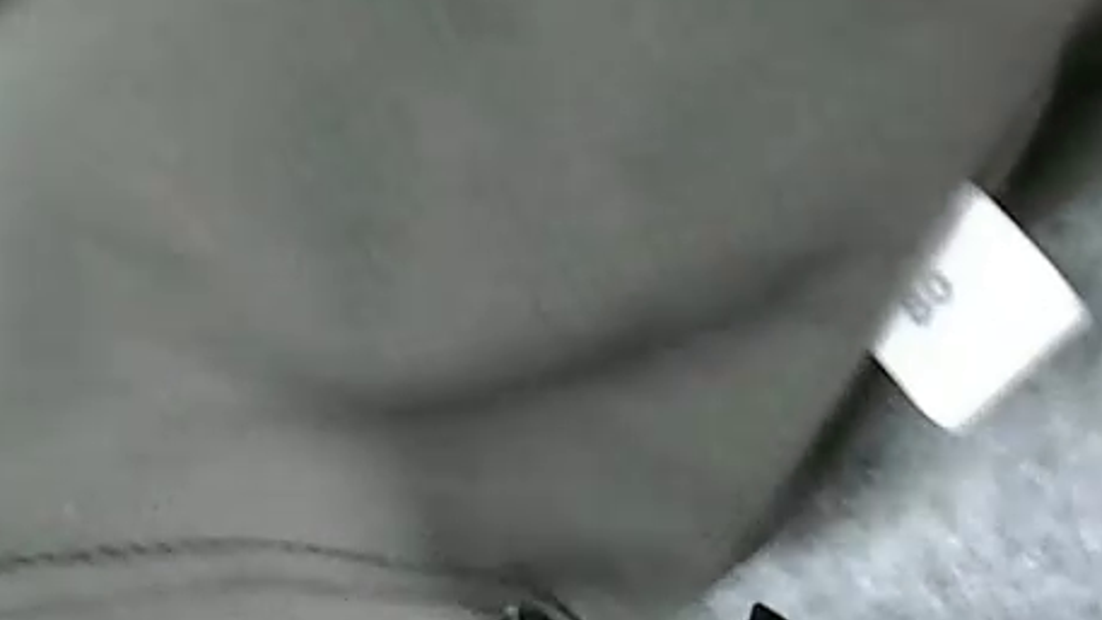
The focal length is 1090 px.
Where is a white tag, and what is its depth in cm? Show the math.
Location: (977, 305)
Edge pixels: (925, 269), (1021, 377)
Size in pixels = sqrt((1021 - 925)**2 + (377 - 269)**2) = 144 px
True size ~ 1.6 cm
Distance = focal length * true size / size in pixels = 1090 * 1.6 / 144 = 12.1 cm
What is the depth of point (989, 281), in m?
0.122
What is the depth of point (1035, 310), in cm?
12.0
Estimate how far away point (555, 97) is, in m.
0.120
